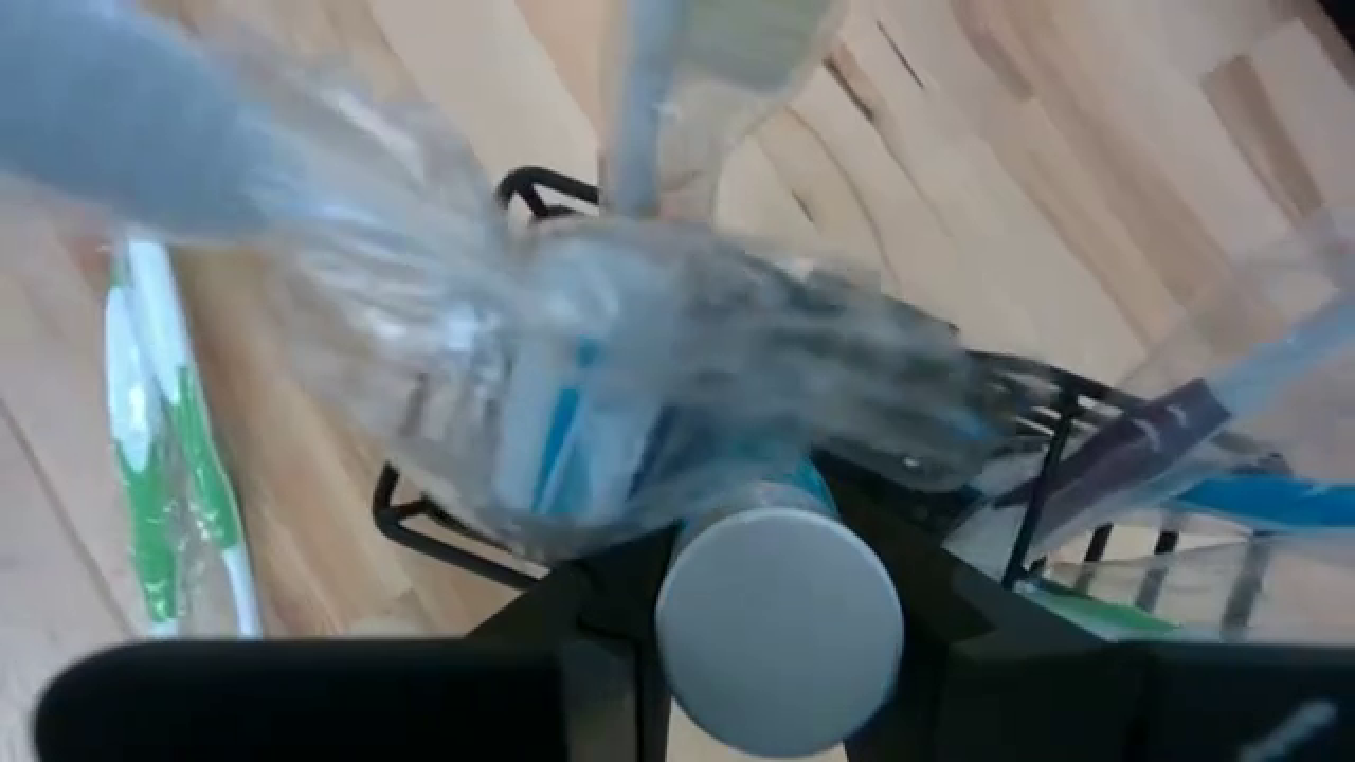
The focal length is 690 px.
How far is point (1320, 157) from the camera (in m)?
0.223
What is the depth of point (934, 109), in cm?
22.8
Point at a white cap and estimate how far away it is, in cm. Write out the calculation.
Location: (778, 617)
Edge pixels: (657, 631), (902, 631)
Apparent size = 902 − 657 = 245 px
Real size ≈ 2.4 cm
Distance = focal length × real size / apparent size = 690 × 2.4 / 245 = 6.8 cm
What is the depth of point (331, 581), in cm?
22.4
